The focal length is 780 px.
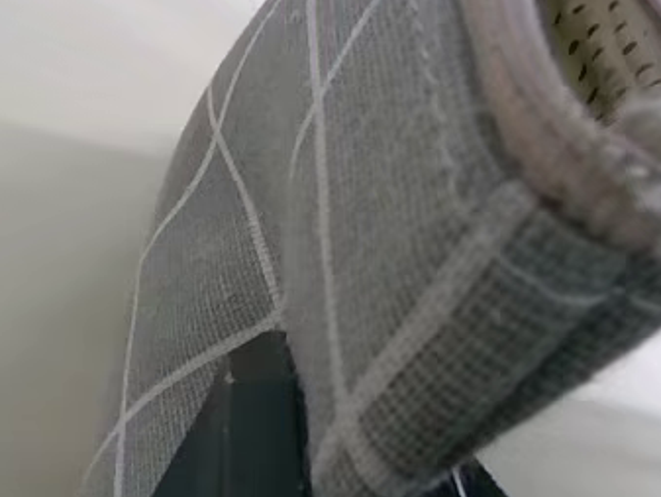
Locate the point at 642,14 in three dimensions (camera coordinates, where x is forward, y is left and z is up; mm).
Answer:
(108, -40, 30)

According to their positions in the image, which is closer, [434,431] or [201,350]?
[434,431]

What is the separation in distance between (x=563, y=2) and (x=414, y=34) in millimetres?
49

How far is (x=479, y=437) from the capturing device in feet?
0.199

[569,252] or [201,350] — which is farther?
[201,350]

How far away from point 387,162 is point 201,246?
0.185 feet

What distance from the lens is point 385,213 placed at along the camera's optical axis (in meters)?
0.067

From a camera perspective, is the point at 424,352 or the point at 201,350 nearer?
the point at 424,352

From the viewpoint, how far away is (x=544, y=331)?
0.057 meters

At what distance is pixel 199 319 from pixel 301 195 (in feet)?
0.100

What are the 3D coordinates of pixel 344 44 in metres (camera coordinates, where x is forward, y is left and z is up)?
(0.094, -0.001, 0.024)

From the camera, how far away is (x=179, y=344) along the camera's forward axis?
111mm

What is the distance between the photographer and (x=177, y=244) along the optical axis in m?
0.129

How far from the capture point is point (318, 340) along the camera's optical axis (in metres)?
0.069

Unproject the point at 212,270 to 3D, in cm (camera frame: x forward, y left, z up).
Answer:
(11.3, 1.7, -0.3)

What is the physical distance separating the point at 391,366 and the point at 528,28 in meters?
0.031

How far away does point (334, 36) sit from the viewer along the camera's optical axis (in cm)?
9.9

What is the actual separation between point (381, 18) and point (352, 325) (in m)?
0.038

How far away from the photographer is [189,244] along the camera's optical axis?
12.4cm

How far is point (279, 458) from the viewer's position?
6.2 cm
